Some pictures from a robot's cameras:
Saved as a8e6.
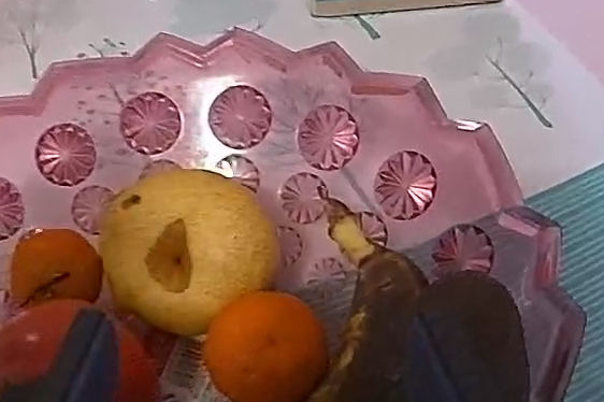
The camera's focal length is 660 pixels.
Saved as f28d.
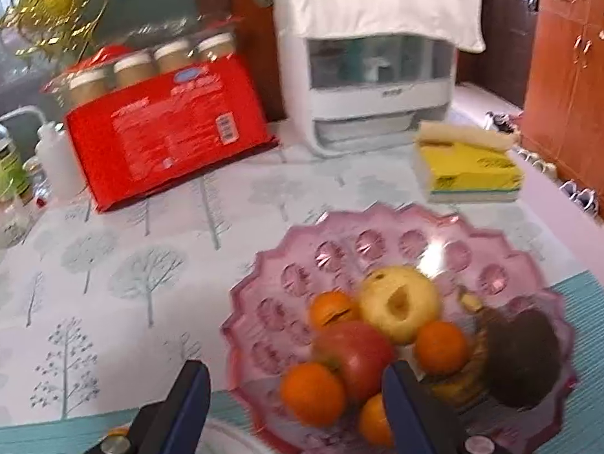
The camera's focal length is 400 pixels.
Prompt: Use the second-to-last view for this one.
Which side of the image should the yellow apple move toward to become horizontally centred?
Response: right

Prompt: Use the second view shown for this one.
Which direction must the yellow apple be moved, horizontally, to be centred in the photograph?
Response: left

